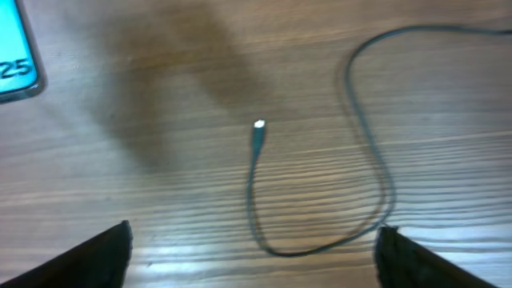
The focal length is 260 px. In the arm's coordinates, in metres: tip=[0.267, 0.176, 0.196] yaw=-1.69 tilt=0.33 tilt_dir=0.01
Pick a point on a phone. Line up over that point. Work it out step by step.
Phone: at (22, 79)
Where the gripper would land: (262, 154)
Error right in the image: about -0.288 m
Error up in the image: about 0.087 m
Image right, in the arm's axes = (cos(yaw), sin(yaw)) = (cos(-1.69), sin(-1.69)) = (-0.119, -0.993)
Image up, in the arm's axes = (-sin(yaw), cos(yaw)) = (0.993, -0.119)
Move = error right * image right + error up * image up = -0.288 * (-0.119, -0.993) + 0.087 * (0.993, -0.119) = (0.121, 0.276) m
New position = tip + move = (0.267, 0.176) + (0.121, 0.276) = (0.388, 0.452) m
Distance to move = sqrt(0.121^2 + 0.276^2) = 0.301 m
Lined up before moving (within 0.02 m)? 0.301 >= 0.02, so no
